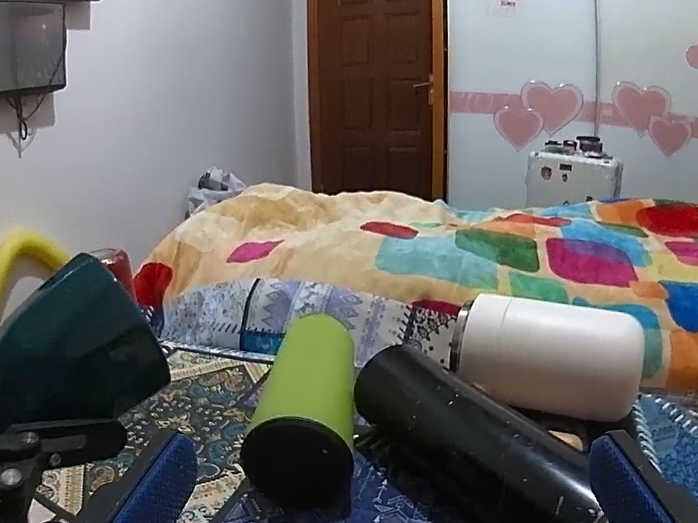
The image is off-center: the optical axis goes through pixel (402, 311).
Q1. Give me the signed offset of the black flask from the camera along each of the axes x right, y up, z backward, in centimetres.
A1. (4.5, -7.9, -22.4)

